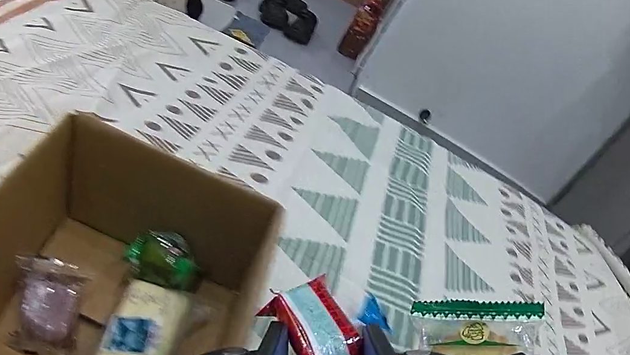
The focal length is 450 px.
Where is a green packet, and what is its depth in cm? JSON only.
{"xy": [162, 254], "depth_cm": 26.0}
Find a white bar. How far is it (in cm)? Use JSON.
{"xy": [143, 321], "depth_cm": 23.6}
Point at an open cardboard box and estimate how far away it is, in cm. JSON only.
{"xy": [89, 161], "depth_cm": 25.5}
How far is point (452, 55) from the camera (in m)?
1.458
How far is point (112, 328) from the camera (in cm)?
22.9
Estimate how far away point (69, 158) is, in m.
0.255
